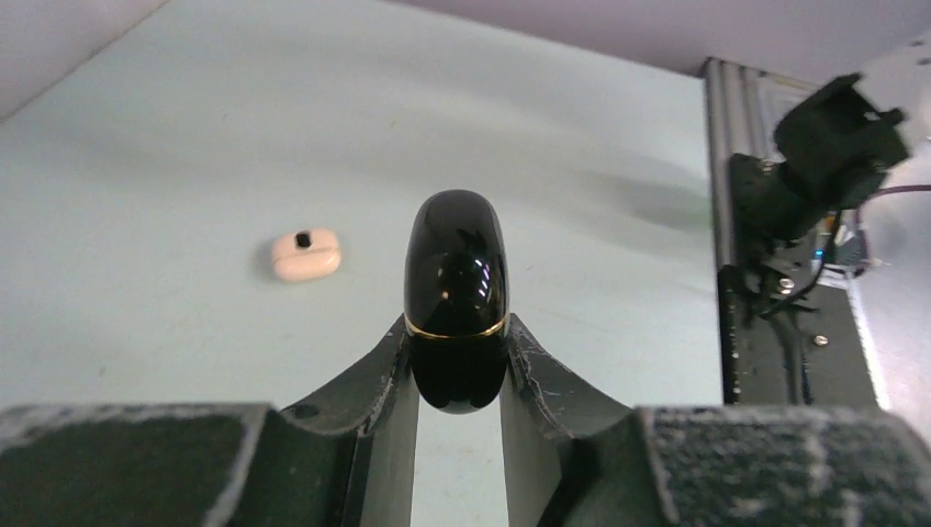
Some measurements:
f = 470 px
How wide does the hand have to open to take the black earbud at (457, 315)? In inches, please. 0.9 inches.
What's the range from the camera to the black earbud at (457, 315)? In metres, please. 0.096 metres.
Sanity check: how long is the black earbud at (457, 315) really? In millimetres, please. 55 millimetres.
